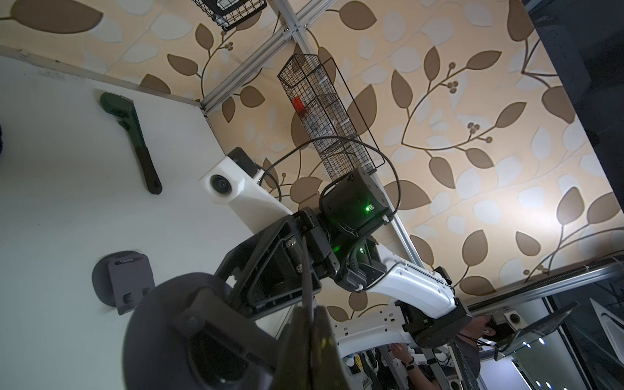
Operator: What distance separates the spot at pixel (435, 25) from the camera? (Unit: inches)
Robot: 24.6 in
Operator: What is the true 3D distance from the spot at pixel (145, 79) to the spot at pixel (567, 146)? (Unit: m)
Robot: 1.158 m
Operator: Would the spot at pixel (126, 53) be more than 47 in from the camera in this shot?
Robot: no
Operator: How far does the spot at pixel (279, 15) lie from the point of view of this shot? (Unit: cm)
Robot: 65.2 cm
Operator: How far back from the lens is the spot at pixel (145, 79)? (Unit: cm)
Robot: 58.7 cm
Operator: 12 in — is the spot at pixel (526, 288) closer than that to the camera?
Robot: no
